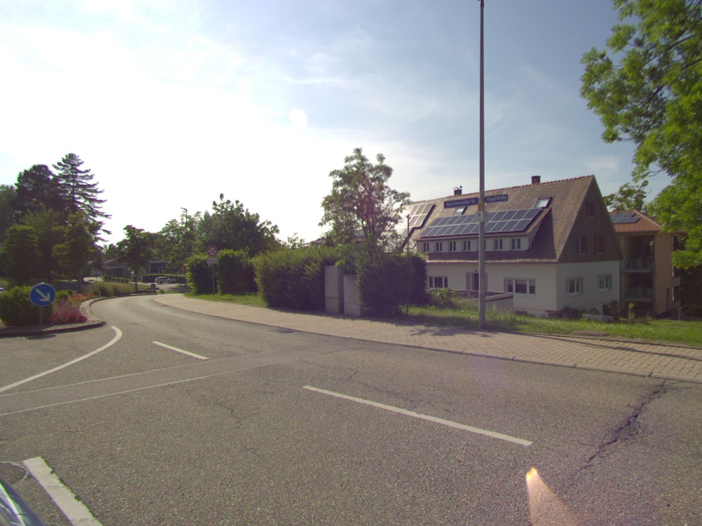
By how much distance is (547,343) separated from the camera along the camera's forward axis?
8.28 metres

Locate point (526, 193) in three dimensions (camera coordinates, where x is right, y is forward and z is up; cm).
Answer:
(1493, 3856, 572)

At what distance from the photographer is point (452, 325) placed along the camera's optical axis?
11.0 m

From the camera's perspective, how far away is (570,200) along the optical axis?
114 ft

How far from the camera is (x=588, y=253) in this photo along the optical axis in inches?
1371

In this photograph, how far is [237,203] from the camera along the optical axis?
141ft

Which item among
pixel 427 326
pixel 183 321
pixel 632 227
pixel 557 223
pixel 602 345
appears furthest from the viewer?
pixel 632 227

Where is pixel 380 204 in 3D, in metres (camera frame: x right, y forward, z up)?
(0.97, 14.89, 1.83)

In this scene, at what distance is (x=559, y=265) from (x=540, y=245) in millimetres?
2073

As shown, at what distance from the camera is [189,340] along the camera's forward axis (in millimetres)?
10622

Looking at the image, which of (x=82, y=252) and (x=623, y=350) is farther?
(x=82, y=252)

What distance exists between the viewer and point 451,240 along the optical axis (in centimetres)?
4001

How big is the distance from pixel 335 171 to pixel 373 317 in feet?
16.6

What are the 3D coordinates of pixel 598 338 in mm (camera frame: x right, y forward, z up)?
(4658, 8491, -1381)

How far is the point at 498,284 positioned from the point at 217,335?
2871 centimetres

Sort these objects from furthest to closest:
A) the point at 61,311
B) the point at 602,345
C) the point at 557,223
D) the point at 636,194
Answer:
the point at 636,194
the point at 557,223
the point at 61,311
the point at 602,345

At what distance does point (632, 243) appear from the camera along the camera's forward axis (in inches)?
2083

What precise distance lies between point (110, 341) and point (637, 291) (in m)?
58.9

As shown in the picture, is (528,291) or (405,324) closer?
(405,324)

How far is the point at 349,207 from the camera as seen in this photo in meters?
16.3

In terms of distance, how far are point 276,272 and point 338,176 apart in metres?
4.48

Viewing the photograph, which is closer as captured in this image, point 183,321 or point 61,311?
point 61,311

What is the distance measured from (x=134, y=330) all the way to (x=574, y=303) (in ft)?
100
